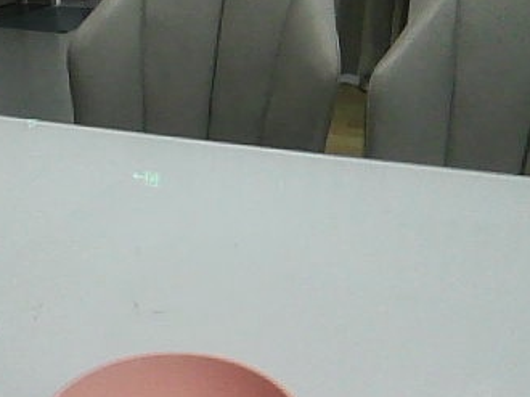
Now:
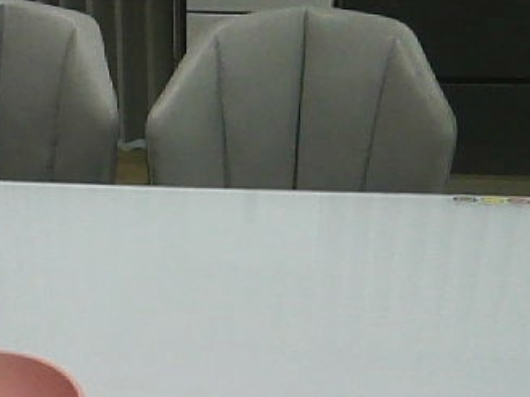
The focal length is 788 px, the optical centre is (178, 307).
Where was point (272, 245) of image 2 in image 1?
[502, 244]
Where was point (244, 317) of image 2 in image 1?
[467, 331]
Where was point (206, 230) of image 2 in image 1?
[429, 219]
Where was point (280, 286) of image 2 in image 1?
[509, 297]
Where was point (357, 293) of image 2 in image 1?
out of view
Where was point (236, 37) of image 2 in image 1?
out of view
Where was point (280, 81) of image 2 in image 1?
[525, 39]
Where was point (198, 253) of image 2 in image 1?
[419, 246]
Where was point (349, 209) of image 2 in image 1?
out of view
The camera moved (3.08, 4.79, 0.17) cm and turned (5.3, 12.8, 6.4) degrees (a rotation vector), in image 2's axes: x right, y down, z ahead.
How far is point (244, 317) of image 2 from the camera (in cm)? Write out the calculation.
Same point in image 1: (467, 331)
Lens distortion: small
With the camera's turn undone = (467, 331) rotated by (-5.3, -12.8, -6.4) degrees = (285, 380)
Parallax in y = 380 − 317 = 63 px
Pixels from centre = 380 − 307 = 73 px
Depth = (focal length × move down − pixels from centre × move ahead) ÷ parallax = (788 × 4.79 − 73 × 0.17) ÷ 63 = (3774.52 − 12.41) ÷ 63 = 3762.11 ÷ 63 = 59.7 cm
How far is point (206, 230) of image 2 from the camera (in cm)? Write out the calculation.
Same point in image 1: (429, 219)
Lens distortion: small
With the camera's turn undone = (429, 219) rotated by (-5.3, -12.8, -6.4) degrees = (238, 278)
Parallax in y = 278 − 230 = 48 px
Pixels from centre = 278 − 307 = -29 px
Depth = (focal length × move down − pixels from centre × move ahead) ÷ parallax = (788 × 4.79 − (-29) × 0.17) ÷ 48 = (3774.52 − (-4.93)) ÷ 48 = 3779.45 ÷ 48 = 78.7 cm
